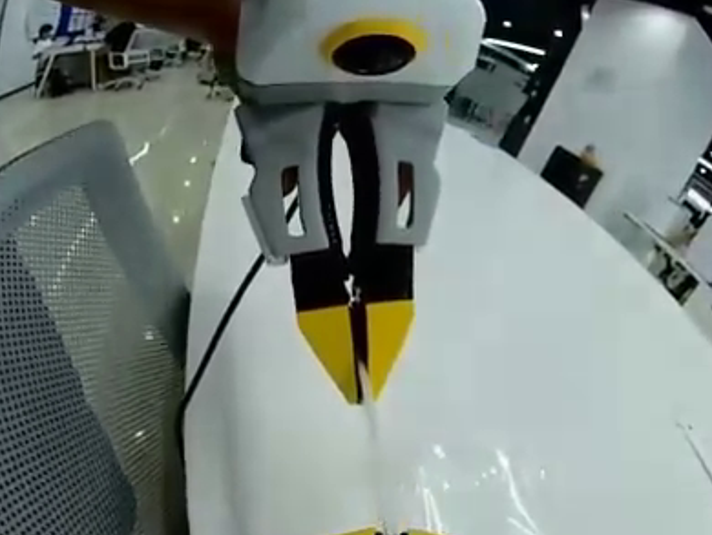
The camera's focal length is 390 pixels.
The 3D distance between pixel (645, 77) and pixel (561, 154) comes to 80 centimeters.
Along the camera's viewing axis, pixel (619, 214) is 204 centimeters out.
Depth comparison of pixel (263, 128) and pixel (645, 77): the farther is pixel (645, 77).
